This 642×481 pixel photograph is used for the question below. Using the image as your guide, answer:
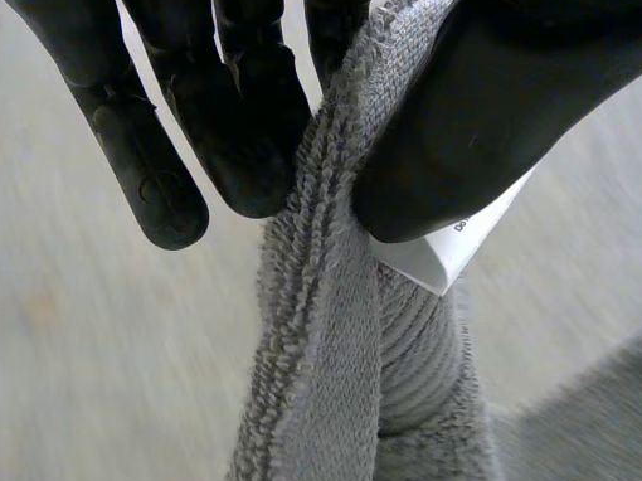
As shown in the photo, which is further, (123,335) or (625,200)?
(625,200)

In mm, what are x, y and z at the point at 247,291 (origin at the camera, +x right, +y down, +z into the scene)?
(-83, 57, 556)

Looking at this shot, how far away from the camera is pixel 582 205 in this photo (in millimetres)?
873

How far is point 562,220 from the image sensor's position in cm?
83.4

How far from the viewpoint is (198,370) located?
0.505 metres

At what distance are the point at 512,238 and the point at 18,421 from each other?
67.8cm

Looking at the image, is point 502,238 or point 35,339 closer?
point 35,339

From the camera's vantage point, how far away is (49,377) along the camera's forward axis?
0.447 meters

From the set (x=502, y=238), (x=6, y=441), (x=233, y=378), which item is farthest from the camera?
(x=502, y=238)

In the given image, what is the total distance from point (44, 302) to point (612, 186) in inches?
37.46

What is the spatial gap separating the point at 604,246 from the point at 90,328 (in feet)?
2.695

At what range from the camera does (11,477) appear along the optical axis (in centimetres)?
41.1

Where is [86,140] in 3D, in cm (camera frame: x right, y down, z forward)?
(-25.5, -10.9, 53.3)

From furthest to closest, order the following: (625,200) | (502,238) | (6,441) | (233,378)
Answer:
(625,200) → (502,238) → (233,378) → (6,441)

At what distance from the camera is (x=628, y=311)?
0.832m

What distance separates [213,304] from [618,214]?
0.776 meters

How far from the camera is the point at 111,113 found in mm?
123

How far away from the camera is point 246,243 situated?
574 millimetres

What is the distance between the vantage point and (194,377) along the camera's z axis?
1.643ft

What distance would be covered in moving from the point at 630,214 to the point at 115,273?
2.958 ft

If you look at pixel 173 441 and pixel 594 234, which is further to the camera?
pixel 594 234

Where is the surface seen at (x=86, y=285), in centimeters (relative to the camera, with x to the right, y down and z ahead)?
(-23.2, 4.4, 48.6)

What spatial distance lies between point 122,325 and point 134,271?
5.7cm
